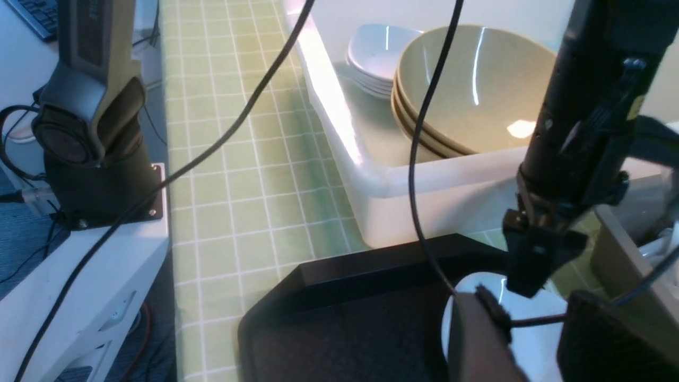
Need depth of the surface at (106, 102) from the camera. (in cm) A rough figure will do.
42 centimetres.
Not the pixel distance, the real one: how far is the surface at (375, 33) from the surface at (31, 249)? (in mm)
1217 millimetres.
